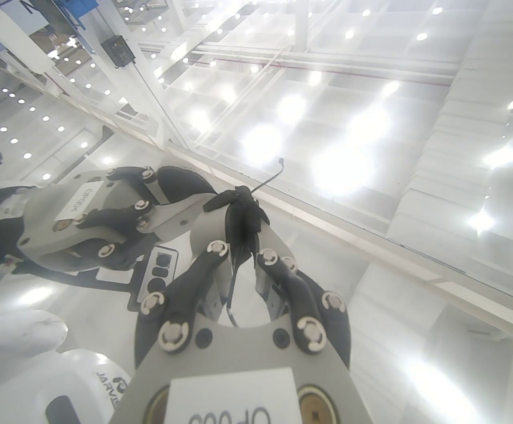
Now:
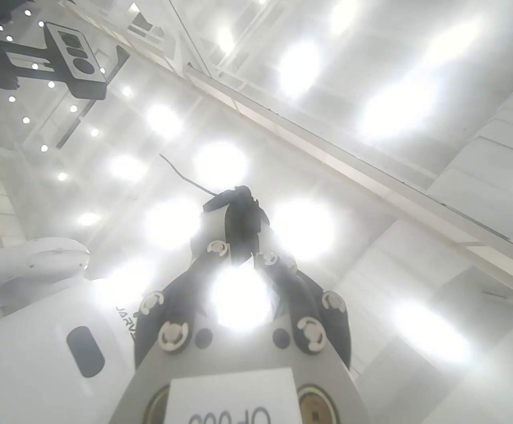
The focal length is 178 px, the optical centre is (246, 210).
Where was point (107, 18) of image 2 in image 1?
[99, 107]
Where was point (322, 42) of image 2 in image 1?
[278, 126]
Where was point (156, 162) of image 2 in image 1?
hidden
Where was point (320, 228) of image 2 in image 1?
hidden
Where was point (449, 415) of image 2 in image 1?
out of view
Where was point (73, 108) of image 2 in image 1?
[50, 176]
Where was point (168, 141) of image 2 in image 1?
hidden
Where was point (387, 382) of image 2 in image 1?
out of view
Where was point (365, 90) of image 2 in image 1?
[317, 158]
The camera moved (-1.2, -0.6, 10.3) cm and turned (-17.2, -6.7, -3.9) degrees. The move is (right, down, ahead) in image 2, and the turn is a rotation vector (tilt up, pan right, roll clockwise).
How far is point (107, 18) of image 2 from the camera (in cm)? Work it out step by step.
In image 1: (99, 107)
Lens distortion: small
Without the rotation = (99, 107) rotated by (17.2, 6.7, 3.9) degrees = (109, 22)
Parallax in y = 22 - 18 = 4 px, too small to triangulate
Depth: about 450.6 cm
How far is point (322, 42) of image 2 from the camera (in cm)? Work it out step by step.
In image 1: (278, 126)
Lens distortion: small
Without the rotation = (278, 126) rotated by (17.2, 6.7, 3.9) degrees = (320, 46)
Parallax in y = 46 - 42 = 4 px, too small to triangulate
Depth: about 392.8 cm
